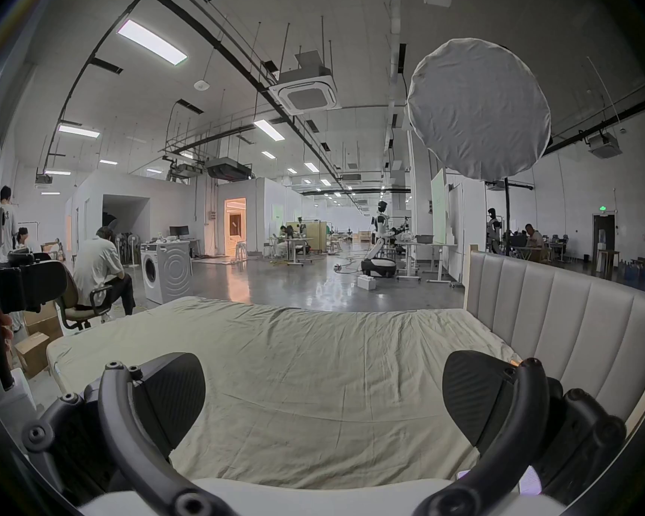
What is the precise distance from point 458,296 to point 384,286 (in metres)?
1.27

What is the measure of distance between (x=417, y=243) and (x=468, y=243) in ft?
3.44

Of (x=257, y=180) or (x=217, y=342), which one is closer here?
(x=217, y=342)

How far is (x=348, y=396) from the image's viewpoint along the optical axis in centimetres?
52.3

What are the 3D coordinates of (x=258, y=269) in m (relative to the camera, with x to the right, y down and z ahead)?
(-1.697, 0.313, 5.479)

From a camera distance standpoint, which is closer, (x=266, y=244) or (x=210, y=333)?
(x=210, y=333)

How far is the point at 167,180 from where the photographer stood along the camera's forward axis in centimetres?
638.7

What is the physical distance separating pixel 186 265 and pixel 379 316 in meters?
2.80

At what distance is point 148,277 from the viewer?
2384 mm

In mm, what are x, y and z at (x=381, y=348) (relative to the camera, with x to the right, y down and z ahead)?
(234, 361, 771)

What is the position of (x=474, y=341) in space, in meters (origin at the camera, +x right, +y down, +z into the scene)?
(0.637, 0.355, 0.702)

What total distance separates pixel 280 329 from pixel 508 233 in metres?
1.57

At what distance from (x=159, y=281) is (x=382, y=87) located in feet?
22.84

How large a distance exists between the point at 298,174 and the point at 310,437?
28.474ft

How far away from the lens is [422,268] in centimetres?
506.2

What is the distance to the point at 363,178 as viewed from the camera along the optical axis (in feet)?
26.93

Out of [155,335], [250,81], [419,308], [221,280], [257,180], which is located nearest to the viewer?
[155,335]

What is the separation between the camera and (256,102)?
470.9 cm

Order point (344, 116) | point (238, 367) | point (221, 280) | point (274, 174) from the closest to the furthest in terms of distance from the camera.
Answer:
1. point (238, 367)
2. point (221, 280)
3. point (344, 116)
4. point (274, 174)

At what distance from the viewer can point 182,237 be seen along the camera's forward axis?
692.2 centimetres

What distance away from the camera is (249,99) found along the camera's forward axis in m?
5.06

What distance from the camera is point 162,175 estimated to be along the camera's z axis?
6.45 m

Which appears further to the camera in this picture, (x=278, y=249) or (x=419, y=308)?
(x=278, y=249)
